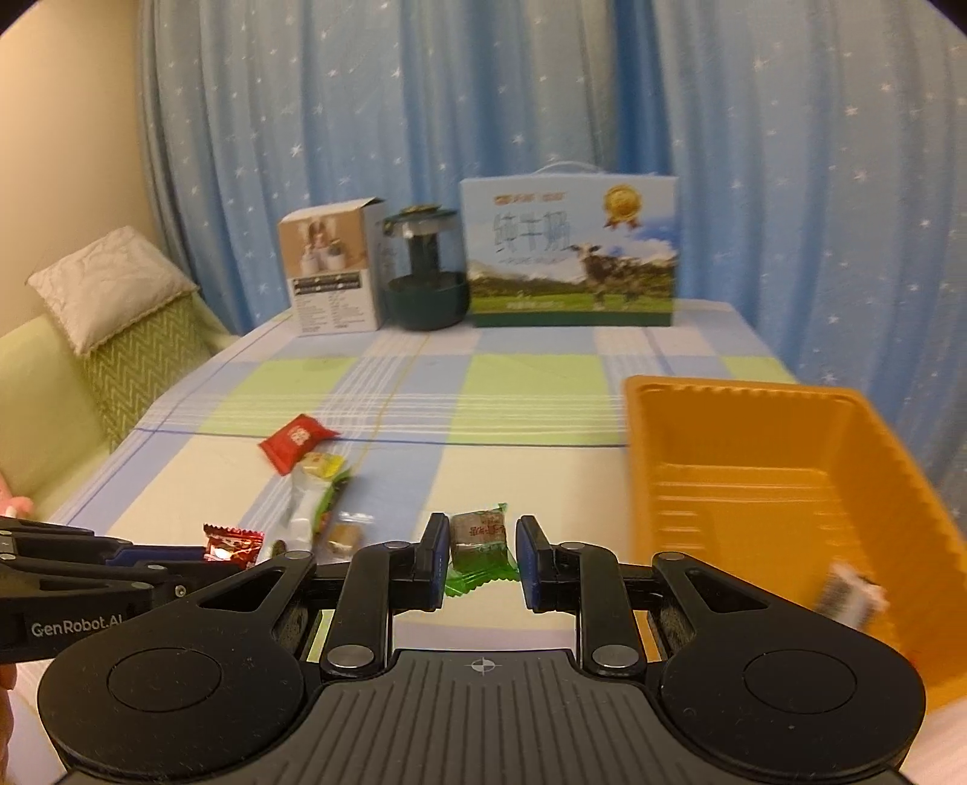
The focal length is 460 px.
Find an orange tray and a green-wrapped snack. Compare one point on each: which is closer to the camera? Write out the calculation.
Orange tray: at (770, 483), depth ≈ 30.0 cm
Green-wrapped snack: at (481, 557), depth ≈ 12.9 cm
Depths: 12.9 < 30.0
Closer: green-wrapped snack
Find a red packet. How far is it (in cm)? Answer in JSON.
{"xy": [240, 546], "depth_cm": 18.0}
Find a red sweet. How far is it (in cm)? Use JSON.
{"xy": [294, 439], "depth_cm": 37.8}
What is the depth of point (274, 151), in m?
0.923
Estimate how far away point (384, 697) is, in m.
0.049
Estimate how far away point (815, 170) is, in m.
0.496
